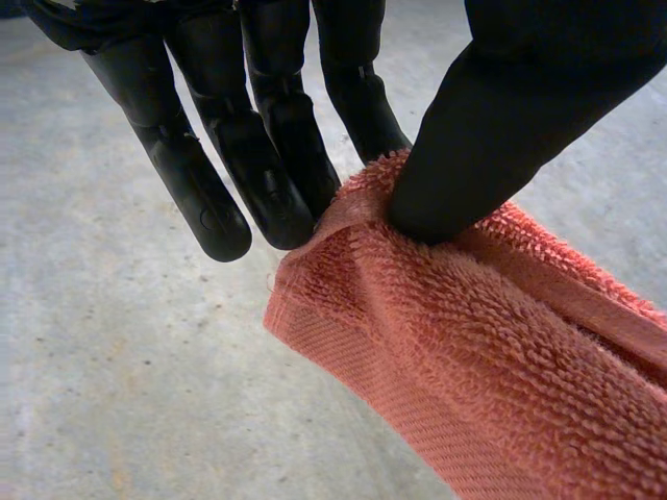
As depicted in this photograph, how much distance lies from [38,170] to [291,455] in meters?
0.767

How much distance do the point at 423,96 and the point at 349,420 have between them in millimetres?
819

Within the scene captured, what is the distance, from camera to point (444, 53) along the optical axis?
1.163m

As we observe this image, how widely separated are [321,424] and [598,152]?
0.928m

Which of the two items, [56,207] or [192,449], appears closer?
[192,449]

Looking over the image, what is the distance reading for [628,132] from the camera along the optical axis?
1.051 meters

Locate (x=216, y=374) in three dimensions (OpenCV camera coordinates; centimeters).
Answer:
(-19.6, 20.0, 67.5)

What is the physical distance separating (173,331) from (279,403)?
222 millimetres

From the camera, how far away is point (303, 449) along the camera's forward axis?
0.631 meters

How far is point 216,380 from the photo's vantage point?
67.0 centimetres

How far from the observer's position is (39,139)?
34.95 inches

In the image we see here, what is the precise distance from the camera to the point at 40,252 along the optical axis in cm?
75.5

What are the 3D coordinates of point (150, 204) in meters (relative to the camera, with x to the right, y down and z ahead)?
(-0.373, -0.099, 0.826)

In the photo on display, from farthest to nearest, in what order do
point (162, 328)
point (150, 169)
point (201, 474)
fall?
1. point (150, 169)
2. point (162, 328)
3. point (201, 474)

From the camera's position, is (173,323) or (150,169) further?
(150,169)

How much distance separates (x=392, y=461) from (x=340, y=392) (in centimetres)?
13.2

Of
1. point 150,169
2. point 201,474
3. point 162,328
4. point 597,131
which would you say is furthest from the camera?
point 597,131

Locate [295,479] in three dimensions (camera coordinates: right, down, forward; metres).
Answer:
(-0.059, 0.340, 0.610)

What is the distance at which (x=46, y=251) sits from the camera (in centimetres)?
75.7

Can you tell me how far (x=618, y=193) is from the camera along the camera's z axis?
947mm

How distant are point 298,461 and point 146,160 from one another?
2.235ft

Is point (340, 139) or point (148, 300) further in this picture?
point (340, 139)

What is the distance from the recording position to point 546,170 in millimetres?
967
